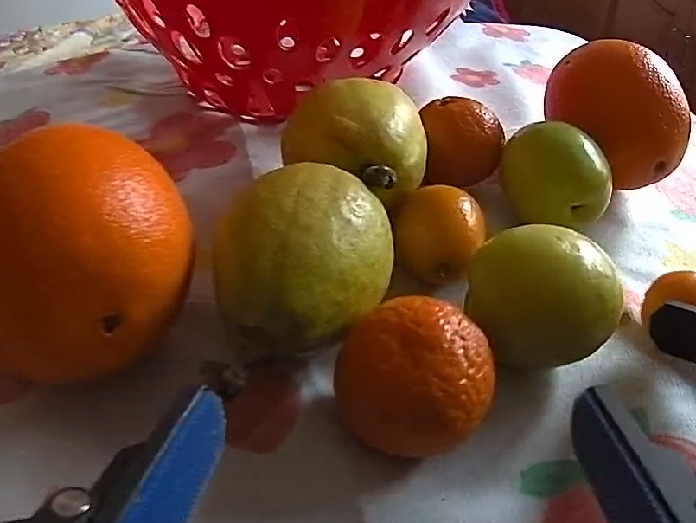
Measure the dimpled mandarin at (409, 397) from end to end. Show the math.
Actual span: about 4.5 cm
Endpoints: (393, 456), (437, 298)
Span in pixels = sqrt((437 - 393)^2 + (456 - 298)^2) = 164 px
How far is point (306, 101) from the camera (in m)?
0.20
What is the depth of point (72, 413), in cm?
14.6
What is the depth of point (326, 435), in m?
0.16
